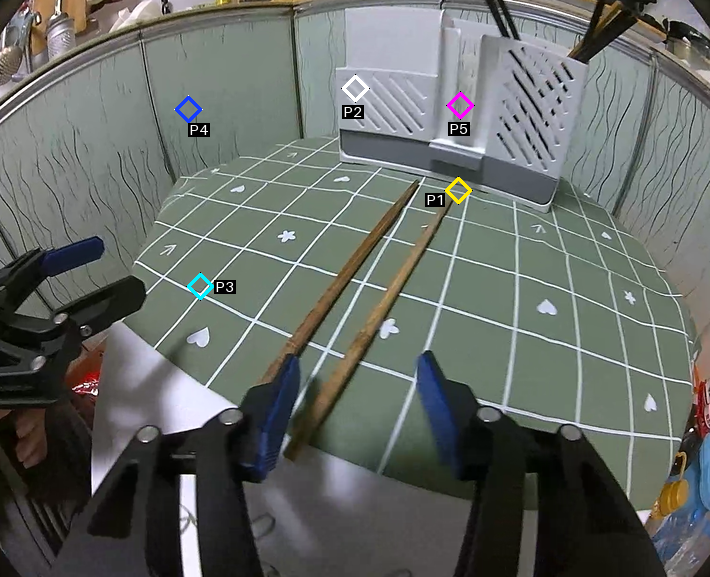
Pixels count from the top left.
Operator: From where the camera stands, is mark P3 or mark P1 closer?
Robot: mark P3
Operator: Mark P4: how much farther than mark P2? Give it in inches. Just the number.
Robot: 11.0
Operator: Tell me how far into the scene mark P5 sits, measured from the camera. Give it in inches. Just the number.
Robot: 8.7
